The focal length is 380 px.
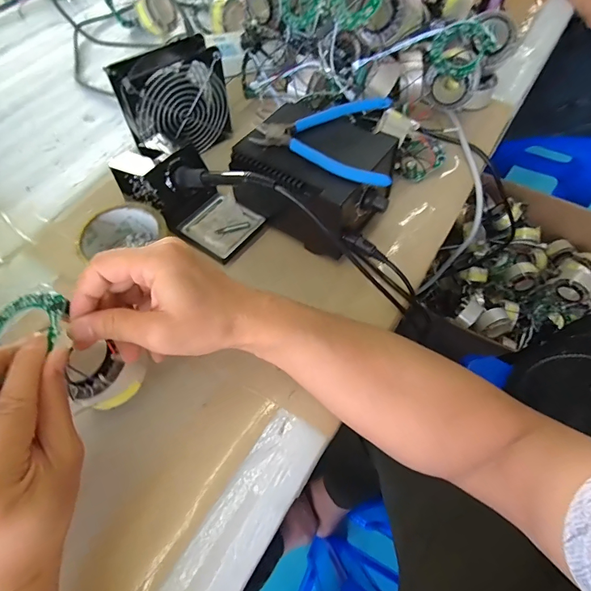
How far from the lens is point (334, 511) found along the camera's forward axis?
2.795 feet

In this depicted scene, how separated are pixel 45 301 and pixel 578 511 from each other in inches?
14.66

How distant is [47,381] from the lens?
23.5cm

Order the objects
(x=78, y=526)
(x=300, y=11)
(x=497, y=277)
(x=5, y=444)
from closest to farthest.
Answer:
(x=5, y=444)
(x=78, y=526)
(x=300, y=11)
(x=497, y=277)

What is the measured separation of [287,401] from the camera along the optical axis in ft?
1.121

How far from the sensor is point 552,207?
3.070ft

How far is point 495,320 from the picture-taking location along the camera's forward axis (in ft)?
2.481

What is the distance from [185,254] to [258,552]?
228mm

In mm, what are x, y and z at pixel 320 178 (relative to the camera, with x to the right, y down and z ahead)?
(23, -109, 358)

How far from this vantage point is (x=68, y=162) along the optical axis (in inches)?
20.13

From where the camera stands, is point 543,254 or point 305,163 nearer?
point 305,163

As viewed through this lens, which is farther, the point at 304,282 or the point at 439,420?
the point at 304,282

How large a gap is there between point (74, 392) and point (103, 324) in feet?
0.281

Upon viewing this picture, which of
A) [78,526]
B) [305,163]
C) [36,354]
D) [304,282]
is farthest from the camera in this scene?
[304,282]

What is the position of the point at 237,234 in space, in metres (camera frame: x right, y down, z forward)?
(-0.062, -0.065, 0.411)

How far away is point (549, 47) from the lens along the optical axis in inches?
25.27

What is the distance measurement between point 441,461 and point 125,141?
0.538m

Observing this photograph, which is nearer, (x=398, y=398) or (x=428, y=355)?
(x=398, y=398)

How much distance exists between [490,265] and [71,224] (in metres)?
0.830

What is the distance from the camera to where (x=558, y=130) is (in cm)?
96.7

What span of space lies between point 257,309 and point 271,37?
0.486m

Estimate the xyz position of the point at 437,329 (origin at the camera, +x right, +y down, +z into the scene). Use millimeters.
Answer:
(265, 64, 717)

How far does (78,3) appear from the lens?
2.350 ft
